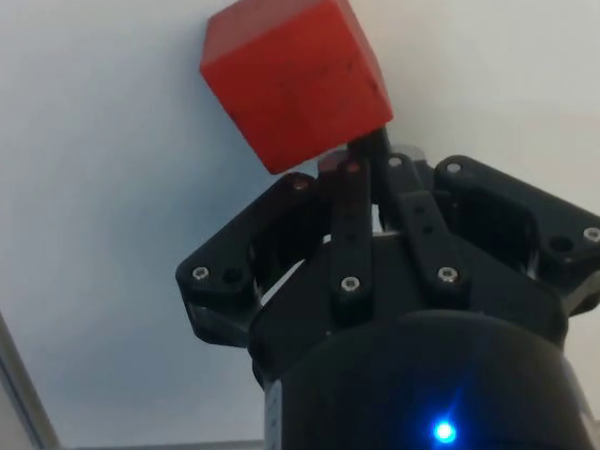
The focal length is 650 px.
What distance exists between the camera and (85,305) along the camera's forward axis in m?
0.353

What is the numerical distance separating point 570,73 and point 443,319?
18.9cm

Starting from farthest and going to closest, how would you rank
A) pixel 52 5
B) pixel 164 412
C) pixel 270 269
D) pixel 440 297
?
pixel 164 412, pixel 52 5, pixel 270 269, pixel 440 297

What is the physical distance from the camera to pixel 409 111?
0.280 m

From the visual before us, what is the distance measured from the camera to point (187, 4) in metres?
0.249

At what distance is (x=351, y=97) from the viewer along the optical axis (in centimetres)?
18.1

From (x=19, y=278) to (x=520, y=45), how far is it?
0.868ft

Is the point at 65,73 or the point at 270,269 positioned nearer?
the point at 270,269

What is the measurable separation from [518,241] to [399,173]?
0.117 feet

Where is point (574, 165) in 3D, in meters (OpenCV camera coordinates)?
(0.124, -0.027, 0.298)

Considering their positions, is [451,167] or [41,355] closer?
[451,167]

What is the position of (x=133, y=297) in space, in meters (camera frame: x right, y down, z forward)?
(-0.090, 0.039, 0.350)

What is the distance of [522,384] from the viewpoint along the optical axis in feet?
0.356

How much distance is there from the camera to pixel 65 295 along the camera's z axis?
13.68 inches

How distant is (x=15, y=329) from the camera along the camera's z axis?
363mm

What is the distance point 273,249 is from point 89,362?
0.812ft

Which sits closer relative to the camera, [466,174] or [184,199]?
[466,174]

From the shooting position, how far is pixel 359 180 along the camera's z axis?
0.579 feet

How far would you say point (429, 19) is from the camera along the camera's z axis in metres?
0.255

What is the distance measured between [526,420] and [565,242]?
66 millimetres

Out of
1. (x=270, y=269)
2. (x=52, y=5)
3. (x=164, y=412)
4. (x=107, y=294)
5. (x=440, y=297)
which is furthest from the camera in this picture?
(x=164, y=412)

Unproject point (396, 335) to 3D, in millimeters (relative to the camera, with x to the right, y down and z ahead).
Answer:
(17, 20, 118)
